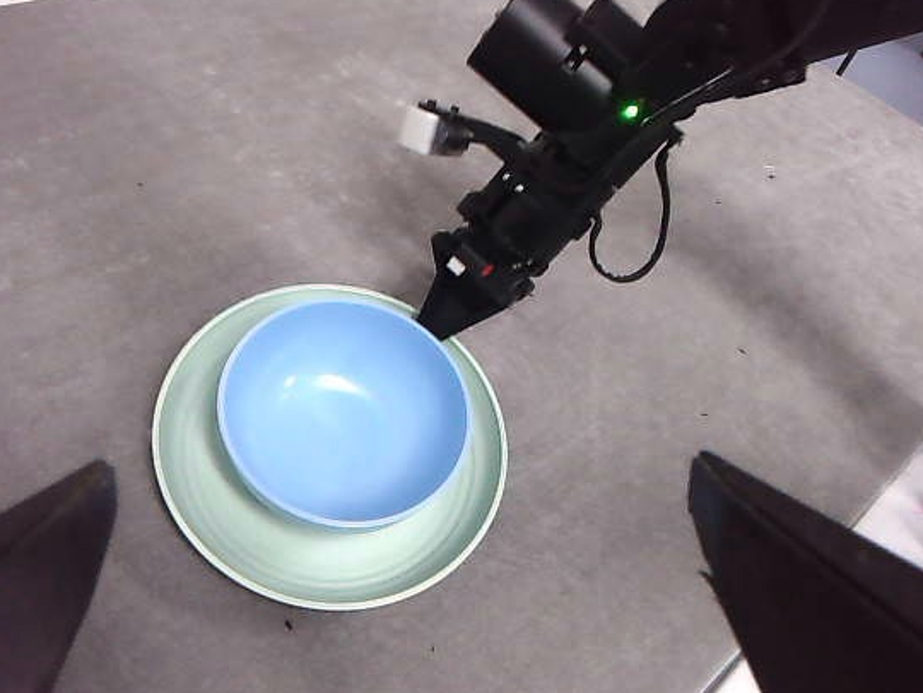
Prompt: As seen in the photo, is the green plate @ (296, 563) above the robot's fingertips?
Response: no

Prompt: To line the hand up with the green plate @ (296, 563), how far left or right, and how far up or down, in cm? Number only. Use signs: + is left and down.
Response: (5.9, 20.9)

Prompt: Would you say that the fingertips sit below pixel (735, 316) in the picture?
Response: yes

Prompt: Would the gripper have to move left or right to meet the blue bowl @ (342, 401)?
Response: left

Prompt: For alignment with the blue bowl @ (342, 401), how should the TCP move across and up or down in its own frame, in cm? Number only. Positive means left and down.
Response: (4.1, 16.7)

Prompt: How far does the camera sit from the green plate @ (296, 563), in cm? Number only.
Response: 41.4

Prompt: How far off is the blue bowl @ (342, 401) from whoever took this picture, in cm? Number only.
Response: 49.3

